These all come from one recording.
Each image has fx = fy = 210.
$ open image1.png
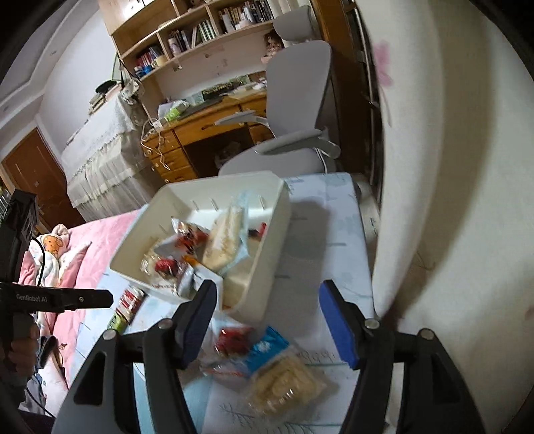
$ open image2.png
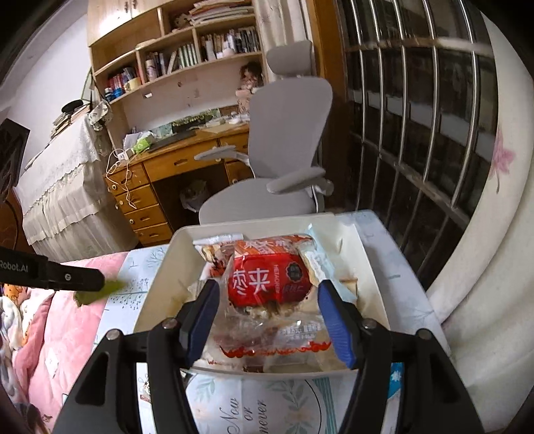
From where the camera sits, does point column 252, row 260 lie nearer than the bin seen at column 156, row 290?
Yes.
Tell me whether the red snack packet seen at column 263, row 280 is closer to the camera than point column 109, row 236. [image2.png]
Yes.
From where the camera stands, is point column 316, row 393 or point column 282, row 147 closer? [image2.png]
Point column 316, row 393.
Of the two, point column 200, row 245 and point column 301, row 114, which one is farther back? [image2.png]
Point column 301, row 114.
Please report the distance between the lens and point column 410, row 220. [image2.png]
Roughly 50.2 centimetres.
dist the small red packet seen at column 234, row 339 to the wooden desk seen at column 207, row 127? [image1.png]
Roughly 119.6 centimetres.
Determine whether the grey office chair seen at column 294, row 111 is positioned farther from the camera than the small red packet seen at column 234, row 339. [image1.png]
Yes.
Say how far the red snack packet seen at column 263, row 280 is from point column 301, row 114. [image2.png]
Roughly 75.3 centimetres.
